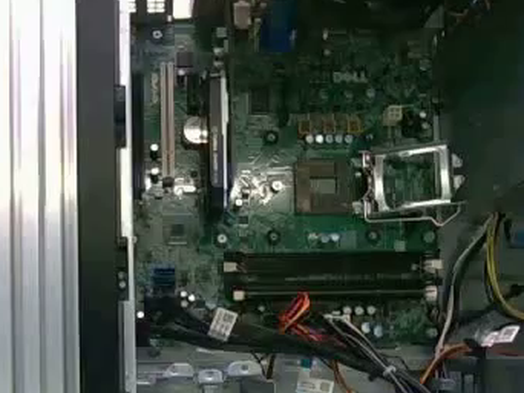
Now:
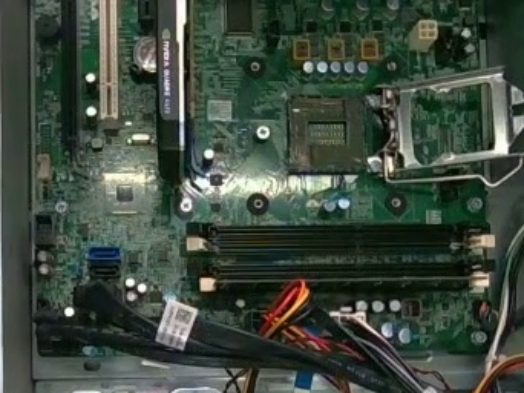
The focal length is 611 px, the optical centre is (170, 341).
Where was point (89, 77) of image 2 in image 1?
[153, 147]
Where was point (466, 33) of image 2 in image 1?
[423, 114]
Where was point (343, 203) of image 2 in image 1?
[335, 236]
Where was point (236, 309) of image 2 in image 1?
[258, 312]
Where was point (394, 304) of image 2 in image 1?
[370, 309]
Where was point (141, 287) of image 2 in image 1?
[191, 297]
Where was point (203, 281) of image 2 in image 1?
[235, 293]
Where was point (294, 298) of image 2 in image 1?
[300, 306]
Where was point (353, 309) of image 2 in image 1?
[341, 312]
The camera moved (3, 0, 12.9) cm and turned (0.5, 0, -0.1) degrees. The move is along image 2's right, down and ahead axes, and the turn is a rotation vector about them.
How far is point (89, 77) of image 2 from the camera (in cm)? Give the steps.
Same point in image 1: (153, 147)
Lens distortion: small
Without the rotation = (153, 147) rotated by (-0.5, 0, 0.1) degrees = (153, 153)
Disparity in y = 153 − 77 = 76 px
Pixels from centre = 153 − 341 = -188 px
Depth = (focal length × move down − pixels from centre × move ahead) / disparity = (611 × 0 − (-188) × 12.9) / 76 = (0 − (-2425.2)) / 76 = 2425.2 / 76 = 31.9 cm
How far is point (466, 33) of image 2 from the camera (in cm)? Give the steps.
Same point in image 1: (423, 114)
Lens distortion: small
Without the rotation = (423, 114) rotated by (-0.5, 0, 0.1) degrees = (423, 120)
Disparity in y = 120 − 33 = 87 px
Pixels from centre = 120 − 341 = -221 px
Depth = (focal length × move down − pixels from centre × move ahead) / disparity = (611 × 0 − (-221) × 12.9) / 87 = (0 − (-2850.9)) / 87 = 2850.9 / 87 = 32.8 cm
